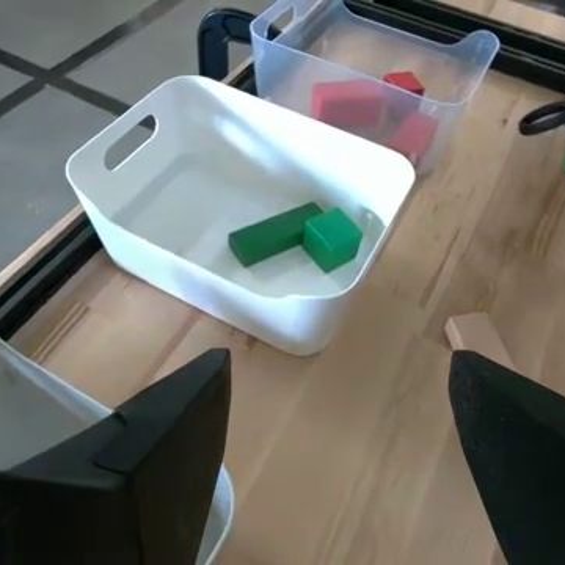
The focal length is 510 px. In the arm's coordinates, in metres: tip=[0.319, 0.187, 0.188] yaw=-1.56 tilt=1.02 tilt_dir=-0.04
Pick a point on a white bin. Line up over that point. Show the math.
White bin: pixel (207, 206)
Spot straight below the gripper: (297, 558)
Gap right in the image ≈ -0.072 m
Gap up in the image ≈ 0.247 m
Image right, in the arm's axes = (cos(yaw), sin(yaw)) = (cos(-1.56), sin(-1.56)) = (0.011, -1.000)
Image up, in the arm's axes = (-sin(yaw), cos(yaw)) = (1.000, 0.011)
Move = gap right × image right + gap up × image up = -0.072 × (0.011, -1.000) + 0.247 × (1.000, 0.011) = (0.246, 0.075) m
Target = tip + move = (0.319, 0.187) + (0.246, 0.075) = (0.565, 0.262) m
Distance to move = √(0.246² + 0.075²) = 0.257 m
Lined up before moving (within 0.02 m)? 0.257 ≥ 0.02, so no
